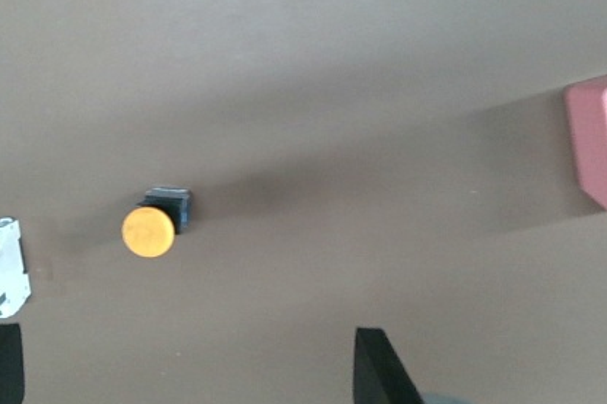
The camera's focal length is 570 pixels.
Question: Is the yellow button @ (148, 232)'s width under 80 millimeters? Write 1 for yes and 0 for no.
Answer: 1

